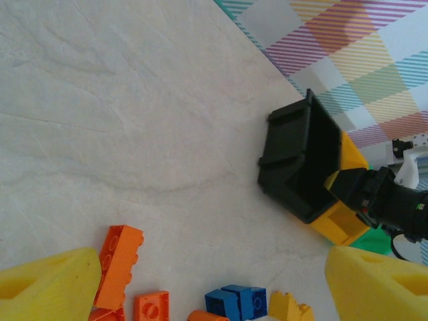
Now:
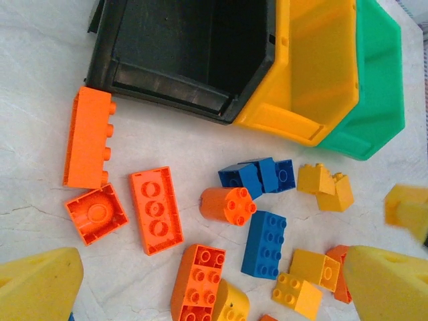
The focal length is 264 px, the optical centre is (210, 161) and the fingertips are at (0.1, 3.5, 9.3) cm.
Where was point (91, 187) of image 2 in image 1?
[110, 308]
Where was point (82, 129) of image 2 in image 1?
[118, 257]
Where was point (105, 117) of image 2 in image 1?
[135, 248]
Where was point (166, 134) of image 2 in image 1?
[169, 259]
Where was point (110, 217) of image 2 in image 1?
out of view
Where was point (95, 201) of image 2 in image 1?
[108, 320]
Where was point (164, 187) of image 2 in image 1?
[162, 310]
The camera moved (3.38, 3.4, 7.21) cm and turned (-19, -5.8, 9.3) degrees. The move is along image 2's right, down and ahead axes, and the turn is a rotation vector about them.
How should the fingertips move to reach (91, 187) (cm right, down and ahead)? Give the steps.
Match in image 1: (110, 308)
Lens distortion: small
With the camera's turn undone = (110, 308) rotated by (19, 5.8, -9.3) degrees = (164, 216)
Shift in x = 164 − 91 = 73 px
Pixels from centre = 164 − 210 = -46 px
Depth = (focal length × move right − pixels from centre × move ahead) ÷ shift = (264 × 3.38 − (-46) × 7.21) ÷ 73 = (892.32 − (-331.66)) ÷ 73 = 1223.98 ÷ 73 = 16.8 cm
Right of the camera = (x − centre x) × depth ÷ focal length = (91 − 210) × 16.8 ÷ 264 = -7.6 cm
Down from the camera = (y − centre y) × depth ÷ focal length = (187 − 161) × 16.8 ÷ 264 = 1.7 cm
From the fingertips = (right, down, depth) − fingertips = (-7.6, 1.7, 16.8) − (0.1, 3.5, 9.3) = (-7.7, -1.8, 7.5) cm
Between the fingers? no
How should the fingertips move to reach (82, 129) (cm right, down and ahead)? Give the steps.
Match in image 1: (118, 257)
Lens distortion: small
With the camera's turn undone = (118, 257) rotated by (19, 5.8, -9.3) degrees = (160, 175)
Shift in x = 160 − 82 = 78 px
Pixels from centre = 160 − 210 = -50 px
Depth = (focal length × move right − pixels from centre × move ahead) ÷ shift = (264 × 3.38 − (-50) × 7.21) ÷ 78 = (892.32 − (-360.5)) ÷ 78 = 1252.82 ÷ 78 = 16.1 cm
Right of the camera = (x − centre x) × depth ÷ focal length = (82 − 210) × 16.1 ÷ 264 = -7.8 cm
Down from the camera = (y − centre y) × depth ÷ focal length = (129 − 161) × 16.1 ÷ 264 = -2.0 cm
From the fingertips = (right, down, depth) − fingertips = (-7.8, -2.0, 16.1) − (0.1, 3.5, 9.3) = (-7.9, -5.5, 6.8) cm
Between the fingers? no
